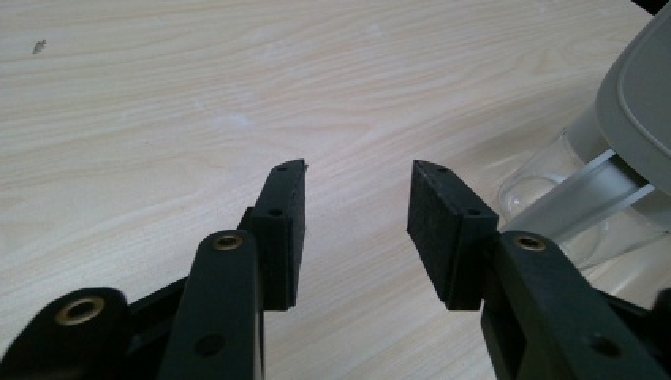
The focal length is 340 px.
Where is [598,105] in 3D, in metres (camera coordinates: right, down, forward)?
(0.109, -0.035, 0.141)

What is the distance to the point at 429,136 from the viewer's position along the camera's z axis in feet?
0.86

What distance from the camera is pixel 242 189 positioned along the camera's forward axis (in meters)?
0.21

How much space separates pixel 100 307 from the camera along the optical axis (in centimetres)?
5.8

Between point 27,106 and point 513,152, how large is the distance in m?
0.34

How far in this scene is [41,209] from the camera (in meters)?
0.18

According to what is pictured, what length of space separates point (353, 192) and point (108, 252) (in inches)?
5.48

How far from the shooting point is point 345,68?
28.4cm

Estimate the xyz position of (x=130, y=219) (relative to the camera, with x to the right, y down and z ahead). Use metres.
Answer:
(-0.111, 0.016, 0.185)

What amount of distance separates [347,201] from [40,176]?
0.568ft

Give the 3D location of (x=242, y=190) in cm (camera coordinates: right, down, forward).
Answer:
(-5.6, 0.0, 20.7)

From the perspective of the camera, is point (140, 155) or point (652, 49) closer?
point (652, 49)

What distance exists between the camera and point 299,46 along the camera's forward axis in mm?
289

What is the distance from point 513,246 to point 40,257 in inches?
8.10

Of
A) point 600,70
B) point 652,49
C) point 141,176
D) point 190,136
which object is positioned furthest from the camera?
point 600,70

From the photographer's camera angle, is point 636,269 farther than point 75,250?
Yes

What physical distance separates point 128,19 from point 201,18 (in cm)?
5.4

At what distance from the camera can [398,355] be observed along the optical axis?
174mm

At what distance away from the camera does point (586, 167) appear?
150mm

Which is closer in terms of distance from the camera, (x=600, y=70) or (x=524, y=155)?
(x=524, y=155)

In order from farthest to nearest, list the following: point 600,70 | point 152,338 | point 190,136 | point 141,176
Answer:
point 600,70 > point 190,136 > point 141,176 > point 152,338

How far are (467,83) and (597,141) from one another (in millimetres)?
164

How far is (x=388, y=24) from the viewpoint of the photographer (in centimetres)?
33.3
